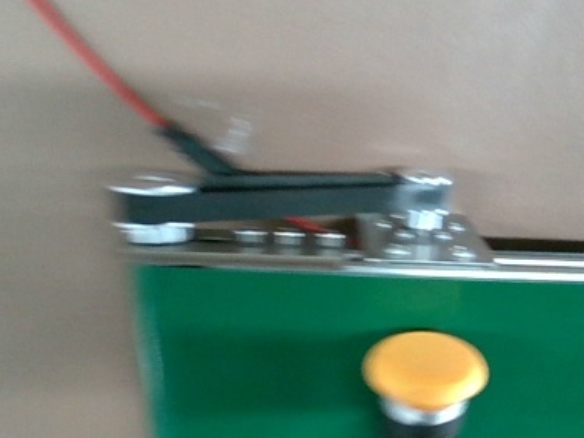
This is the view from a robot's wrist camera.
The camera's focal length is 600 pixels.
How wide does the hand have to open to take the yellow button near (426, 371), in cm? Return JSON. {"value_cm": 3.0}
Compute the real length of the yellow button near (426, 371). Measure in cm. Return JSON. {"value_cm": 4.3}
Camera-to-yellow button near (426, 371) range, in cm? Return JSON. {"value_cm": 21.2}
